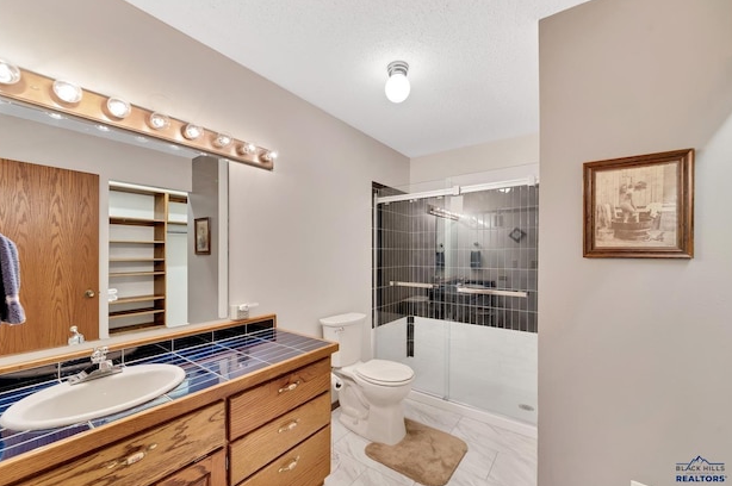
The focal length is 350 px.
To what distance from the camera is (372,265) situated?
10.9 feet

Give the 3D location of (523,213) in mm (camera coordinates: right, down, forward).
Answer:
(1324, -247, 2952)

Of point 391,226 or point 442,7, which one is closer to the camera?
point 442,7

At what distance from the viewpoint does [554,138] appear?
1.68 metres

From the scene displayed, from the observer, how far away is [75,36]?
149cm

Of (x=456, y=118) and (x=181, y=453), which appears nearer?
(x=181, y=453)

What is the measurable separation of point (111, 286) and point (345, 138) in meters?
1.98

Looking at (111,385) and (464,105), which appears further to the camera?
(464,105)

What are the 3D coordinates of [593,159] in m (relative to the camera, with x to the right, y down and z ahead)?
(1.02, -0.38, 1.59)

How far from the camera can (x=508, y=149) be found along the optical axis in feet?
10.8

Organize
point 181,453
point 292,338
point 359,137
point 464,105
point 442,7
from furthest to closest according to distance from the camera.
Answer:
1. point 359,137
2. point 464,105
3. point 292,338
4. point 442,7
5. point 181,453

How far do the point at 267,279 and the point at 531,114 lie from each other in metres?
2.34

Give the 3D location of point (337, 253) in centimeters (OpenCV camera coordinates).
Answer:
(-23, 8, 287)

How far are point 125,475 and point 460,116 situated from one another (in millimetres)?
2866

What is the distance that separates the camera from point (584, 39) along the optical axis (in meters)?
1.62

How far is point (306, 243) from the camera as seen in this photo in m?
2.56

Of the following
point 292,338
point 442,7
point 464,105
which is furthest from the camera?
point 464,105

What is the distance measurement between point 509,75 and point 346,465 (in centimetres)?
261

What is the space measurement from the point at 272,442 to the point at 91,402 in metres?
0.75

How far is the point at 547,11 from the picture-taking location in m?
1.67

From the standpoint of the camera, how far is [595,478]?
1.57 metres

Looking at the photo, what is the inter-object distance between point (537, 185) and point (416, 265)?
130 centimetres

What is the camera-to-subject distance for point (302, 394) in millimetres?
1741
